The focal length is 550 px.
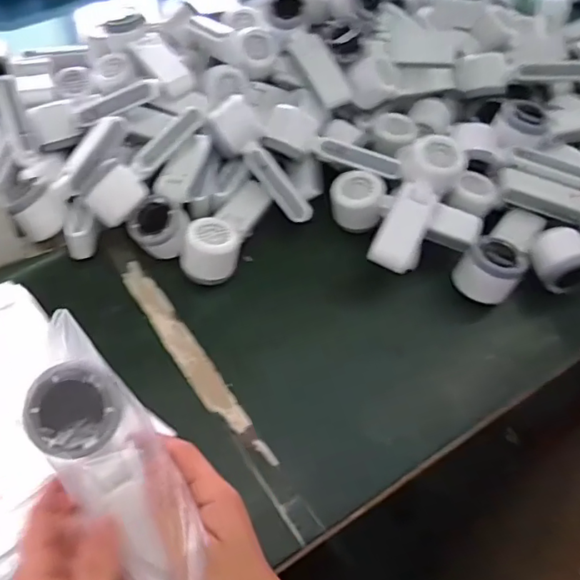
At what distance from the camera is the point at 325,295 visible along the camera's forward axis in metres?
0.635

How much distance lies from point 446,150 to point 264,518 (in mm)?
448

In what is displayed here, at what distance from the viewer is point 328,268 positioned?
64.5cm

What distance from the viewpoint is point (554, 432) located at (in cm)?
132.6

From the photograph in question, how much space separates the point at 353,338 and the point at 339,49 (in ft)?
1.242

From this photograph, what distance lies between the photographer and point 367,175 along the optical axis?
662mm

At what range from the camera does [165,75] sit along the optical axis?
26.38 inches

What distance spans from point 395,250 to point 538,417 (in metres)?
0.923

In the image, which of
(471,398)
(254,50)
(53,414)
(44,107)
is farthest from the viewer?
(254,50)

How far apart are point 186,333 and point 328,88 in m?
0.368

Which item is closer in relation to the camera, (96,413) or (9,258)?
(96,413)

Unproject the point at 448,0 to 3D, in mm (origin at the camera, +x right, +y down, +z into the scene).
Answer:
(229, -429, 850)

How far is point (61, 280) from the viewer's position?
0.551 m

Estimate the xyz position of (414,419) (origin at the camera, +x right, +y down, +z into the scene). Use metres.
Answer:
(0.123, 0.133, 0.579)

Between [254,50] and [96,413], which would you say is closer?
[96,413]

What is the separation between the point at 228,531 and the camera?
32.3cm

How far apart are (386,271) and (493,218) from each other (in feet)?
0.564

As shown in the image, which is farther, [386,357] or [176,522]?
[386,357]

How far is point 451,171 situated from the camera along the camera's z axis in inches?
24.77

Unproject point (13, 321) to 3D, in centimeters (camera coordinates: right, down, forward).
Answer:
(-26.2, 2.9, 49.0)

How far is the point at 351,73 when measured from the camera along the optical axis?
0.734 meters

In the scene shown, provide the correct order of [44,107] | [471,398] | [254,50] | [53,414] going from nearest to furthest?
[53,414] → [471,398] → [44,107] → [254,50]

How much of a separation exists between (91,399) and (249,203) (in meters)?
0.377
